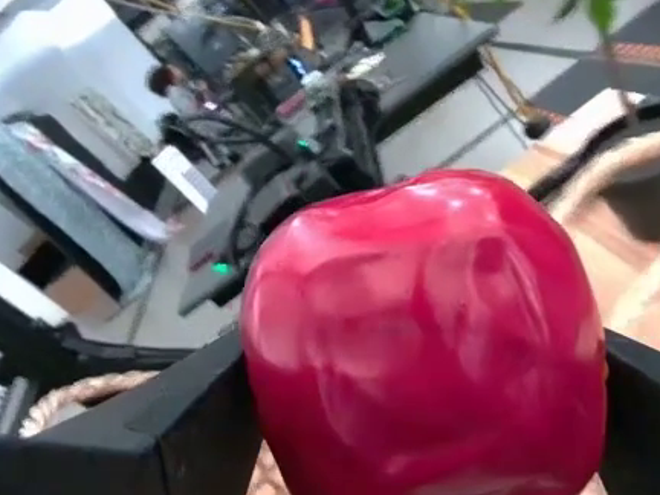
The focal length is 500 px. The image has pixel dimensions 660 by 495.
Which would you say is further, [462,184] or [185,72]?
[185,72]

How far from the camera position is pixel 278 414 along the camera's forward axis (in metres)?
0.080

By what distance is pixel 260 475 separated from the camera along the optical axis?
37.8 cm

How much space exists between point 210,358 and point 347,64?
1227 mm

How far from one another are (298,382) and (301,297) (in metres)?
0.013

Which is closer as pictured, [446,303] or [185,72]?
[446,303]

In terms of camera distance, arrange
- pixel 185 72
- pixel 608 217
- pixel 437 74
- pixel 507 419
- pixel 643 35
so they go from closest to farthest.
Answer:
pixel 507 419 → pixel 608 217 → pixel 437 74 → pixel 643 35 → pixel 185 72

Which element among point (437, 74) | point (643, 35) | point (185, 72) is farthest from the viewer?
point (185, 72)

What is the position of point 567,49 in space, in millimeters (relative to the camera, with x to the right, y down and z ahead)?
(1377, -1146, 2732)

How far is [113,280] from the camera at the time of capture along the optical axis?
4.067 metres

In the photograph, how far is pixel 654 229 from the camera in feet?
1.509

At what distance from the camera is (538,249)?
0.074m

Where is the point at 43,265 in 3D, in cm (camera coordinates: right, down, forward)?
(-239.6, 14.9, 437.7)

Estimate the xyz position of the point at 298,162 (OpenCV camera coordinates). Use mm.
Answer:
(-25, -70, 414)

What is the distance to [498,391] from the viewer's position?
70 millimetres

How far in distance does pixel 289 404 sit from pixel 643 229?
508mm

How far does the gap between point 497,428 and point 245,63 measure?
3863 millimetres

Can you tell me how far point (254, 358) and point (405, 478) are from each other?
3.0cm

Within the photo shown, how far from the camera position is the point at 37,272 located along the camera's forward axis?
4.365 metres

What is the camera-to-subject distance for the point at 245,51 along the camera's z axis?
12.024 feet

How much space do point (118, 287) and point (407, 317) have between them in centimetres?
435.8

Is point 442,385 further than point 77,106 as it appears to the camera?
No

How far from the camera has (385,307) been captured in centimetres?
7.3
